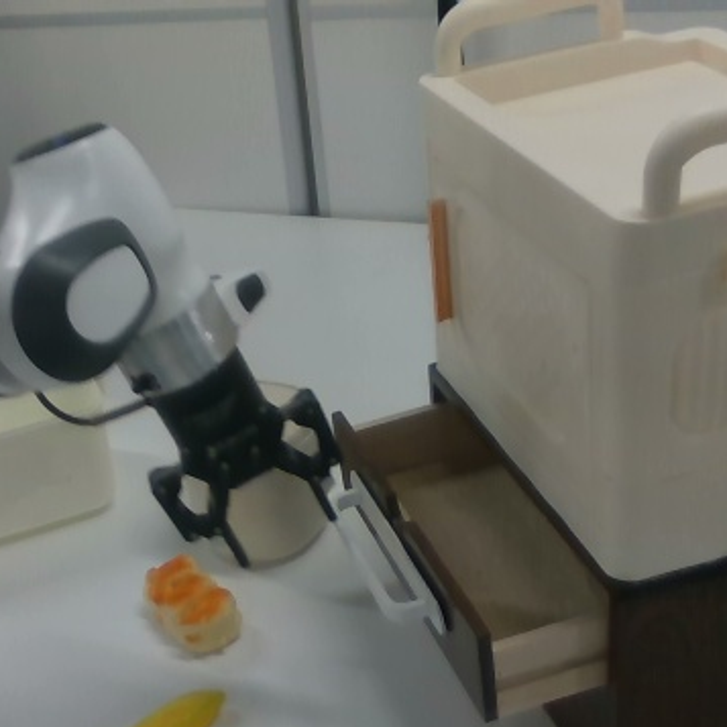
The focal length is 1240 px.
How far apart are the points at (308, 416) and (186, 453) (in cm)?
9.4
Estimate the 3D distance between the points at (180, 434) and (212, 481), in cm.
5.5
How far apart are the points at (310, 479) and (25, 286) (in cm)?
29.5
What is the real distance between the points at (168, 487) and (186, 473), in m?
0.017
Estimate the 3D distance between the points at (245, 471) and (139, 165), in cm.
24.1
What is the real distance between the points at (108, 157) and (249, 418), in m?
0.208
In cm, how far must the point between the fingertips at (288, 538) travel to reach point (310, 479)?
6.0
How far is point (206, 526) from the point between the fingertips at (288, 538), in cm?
6.9
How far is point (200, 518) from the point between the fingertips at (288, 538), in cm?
7.3
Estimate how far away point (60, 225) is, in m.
0.749
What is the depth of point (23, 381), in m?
0.756
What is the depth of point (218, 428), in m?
0.870
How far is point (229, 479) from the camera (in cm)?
91.2
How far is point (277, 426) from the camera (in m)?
0.909
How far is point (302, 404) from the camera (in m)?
0.912
